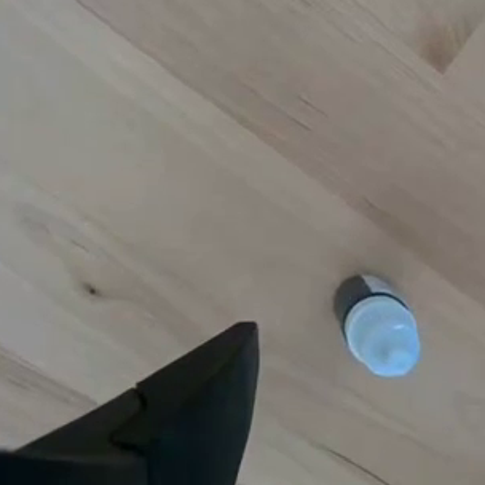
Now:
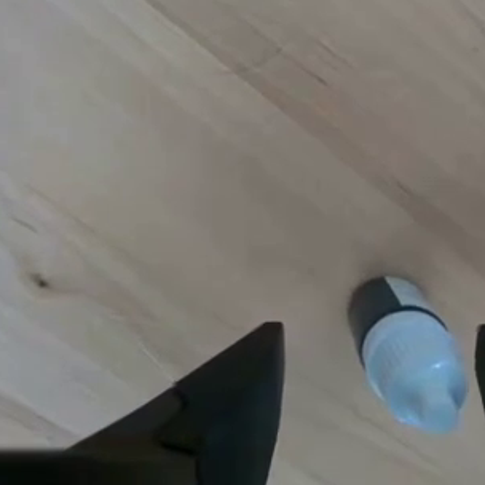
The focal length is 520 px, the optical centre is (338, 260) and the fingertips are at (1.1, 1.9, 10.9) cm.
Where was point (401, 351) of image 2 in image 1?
[371, 321]
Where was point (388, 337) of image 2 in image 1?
[362, 316]
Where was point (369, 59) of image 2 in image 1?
[340, 110]
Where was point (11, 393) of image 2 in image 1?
[66, 380]
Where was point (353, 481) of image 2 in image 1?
[340, 441]
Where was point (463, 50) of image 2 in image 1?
[410, 100]
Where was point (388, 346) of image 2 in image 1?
[362, 322]
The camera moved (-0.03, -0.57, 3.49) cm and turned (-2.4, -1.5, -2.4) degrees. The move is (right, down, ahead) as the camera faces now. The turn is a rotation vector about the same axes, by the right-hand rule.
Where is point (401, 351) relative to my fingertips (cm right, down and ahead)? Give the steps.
Same point in image 1: (371, 321)
Lens distortion: small
With the camera's turn undone = (371, 321) rotated by (2.4, 1.5, 2.4) degrees = (382, 301)
Shift in y = 301 - 351 = -50 px
Pixels from centre = 301 - 260 = 41 px
Depth = (focal length · move down - pixels from centre · move ahead) / shift = (520 · (-0.57) - 41 · 3.49) / (-50) = (-296.4 - 143.09) / (-50) = -439.49 / (-50) = 8.8 cm
Right of the camera = (x - centre x) · depth / focal length = (401 - 338) · 8.8 / 520 = 1.1 cm
Down from the camera = (y - centre y) · depth / focal length = (351 - 260) · 8.8 / 520 = 1.5 cm
From the fingertips = (right, down, depth) - fingertips = (1.1, 1.5, 8.8) - (1.1, 1.9, 10.9) = (0.0, -0.4, -2.1) cm
Would the fingertips close on that exact spot? maybe
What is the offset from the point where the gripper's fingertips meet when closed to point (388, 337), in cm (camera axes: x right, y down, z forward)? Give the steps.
Same point in image 1: (362, 316)
Lens distortion: small
With the camera's turn undone = (362, 316) rotated by (2.4, 1.5, 2.4) degrees = (374, 295)
Shift in y = 295 - 337 = -42 px
Pixels from centre = 295 - 260 = 35 px
Depth = (focal length · move down - pixels from centre · move ahead) / shift = (520 · (-0.57) - 35 · 3.49) / (-42) = (-296.4 - 122.15) / (-42) = -418.55 / (-42) = 10.0 cm
Right of the camera = (x - centre x) · depth / focal length = (388 - 338) · 10.0 / 520 = 1.0 cm
Down from the camera = (y - centre y) · depth / focal length = (337 - 260) · 10.0 / 520 = 1.5 cm
From the fingertips = (right, down, depth) - fingertips = (1.0, 1.5, 10.0) - (1.1, 1.9, 10.9) = (-0.1, -0.4, -0.9) cm
Would the fingertips close on that exact spot? yes
